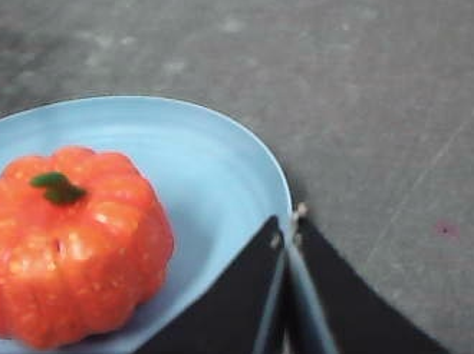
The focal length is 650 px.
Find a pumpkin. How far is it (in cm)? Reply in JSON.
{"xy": [63, 242], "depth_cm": 23.1}
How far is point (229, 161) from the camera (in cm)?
33.3
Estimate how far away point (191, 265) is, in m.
0.288
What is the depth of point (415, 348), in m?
0.081
